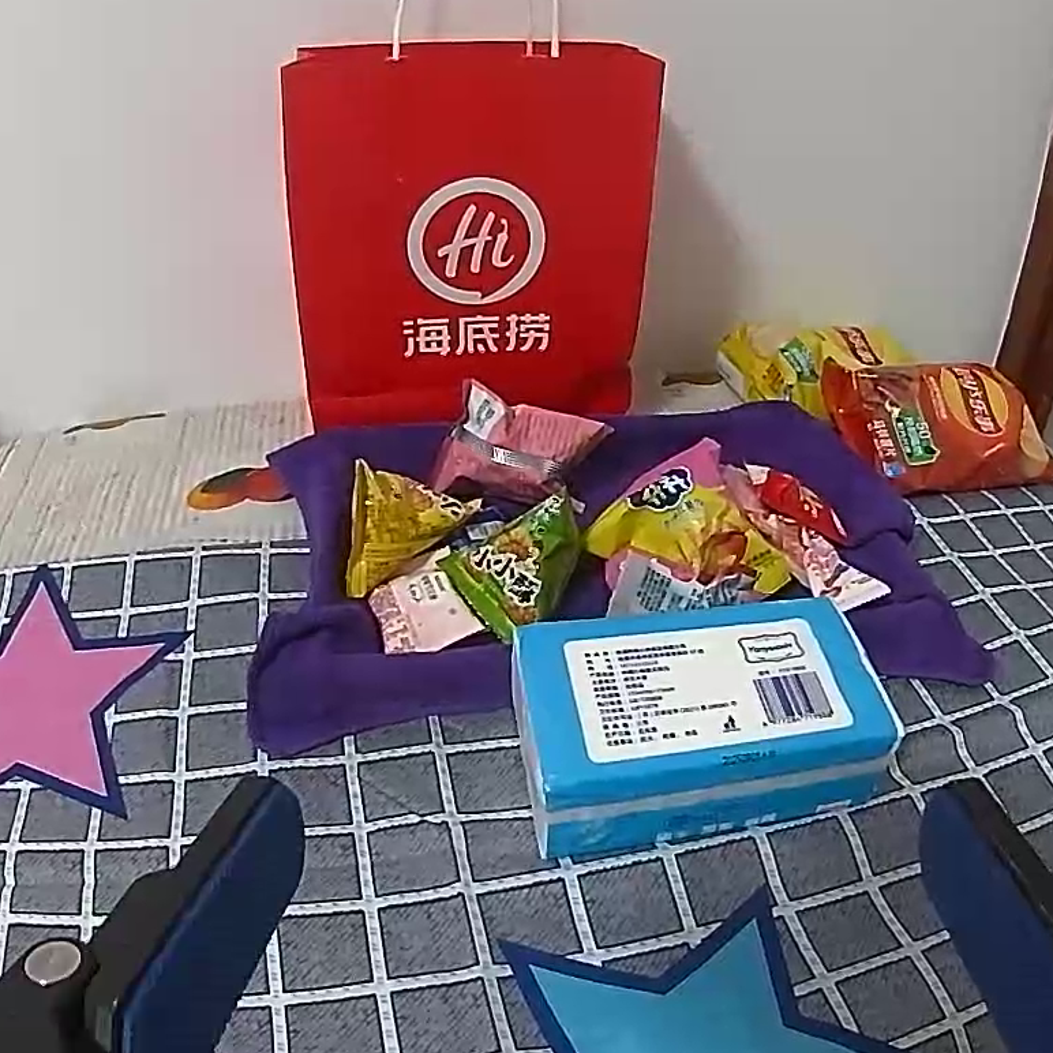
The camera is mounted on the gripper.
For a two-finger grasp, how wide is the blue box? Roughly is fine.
0.10 m
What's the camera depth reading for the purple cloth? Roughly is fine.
0.37 m
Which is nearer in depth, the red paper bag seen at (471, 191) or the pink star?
the pink star
